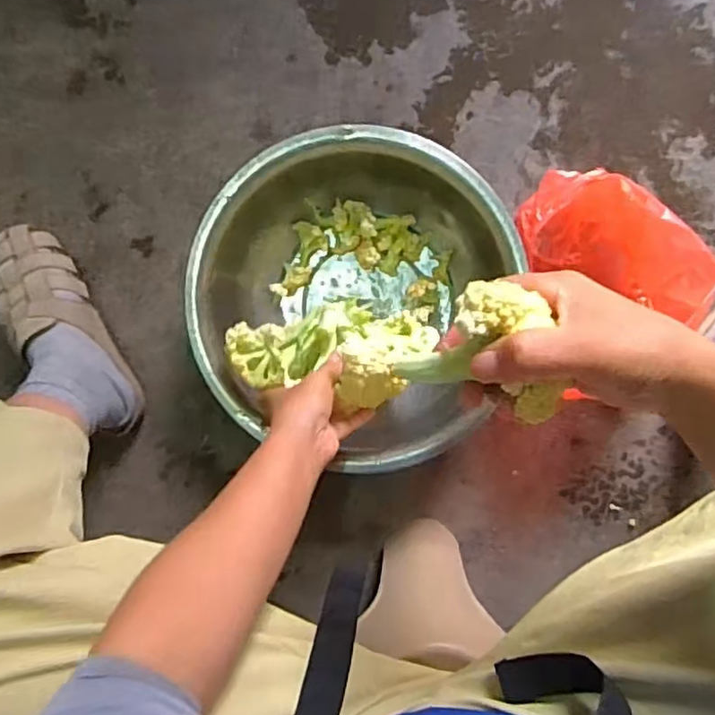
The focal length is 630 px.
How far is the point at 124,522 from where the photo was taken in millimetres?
799

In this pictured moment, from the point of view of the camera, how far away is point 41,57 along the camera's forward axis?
767 millimetres

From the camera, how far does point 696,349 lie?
0.28 m

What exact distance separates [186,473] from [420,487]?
0.28m

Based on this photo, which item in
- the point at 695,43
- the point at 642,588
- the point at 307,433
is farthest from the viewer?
the point at 695,43

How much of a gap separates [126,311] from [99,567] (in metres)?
0.40

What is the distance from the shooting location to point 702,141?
0.72 m

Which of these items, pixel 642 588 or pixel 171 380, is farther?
pixel 171 380

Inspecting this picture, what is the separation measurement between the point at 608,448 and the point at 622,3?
52.5 cm

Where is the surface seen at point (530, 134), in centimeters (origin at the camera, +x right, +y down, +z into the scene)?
(20.7, -26.1, 73.8)

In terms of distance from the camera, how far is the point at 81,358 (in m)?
0.69

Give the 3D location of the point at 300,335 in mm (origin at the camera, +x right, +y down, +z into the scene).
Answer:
(-50, -19, 608)

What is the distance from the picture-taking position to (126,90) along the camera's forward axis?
2.516 feet

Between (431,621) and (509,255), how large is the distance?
1.219 feet

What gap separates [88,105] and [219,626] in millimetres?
623

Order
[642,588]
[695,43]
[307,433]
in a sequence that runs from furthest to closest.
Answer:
[695,43]
[307,433]
[642,588]

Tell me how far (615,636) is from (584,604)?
32 millimetres

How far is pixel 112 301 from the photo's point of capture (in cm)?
77.6

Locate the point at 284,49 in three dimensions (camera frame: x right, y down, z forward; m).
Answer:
(-0.077, -0.346, 0.753)

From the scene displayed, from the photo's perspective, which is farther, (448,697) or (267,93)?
(267,93)

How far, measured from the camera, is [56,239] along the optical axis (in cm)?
76.9

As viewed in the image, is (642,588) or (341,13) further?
(341,13)

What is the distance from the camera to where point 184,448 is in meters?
0.79
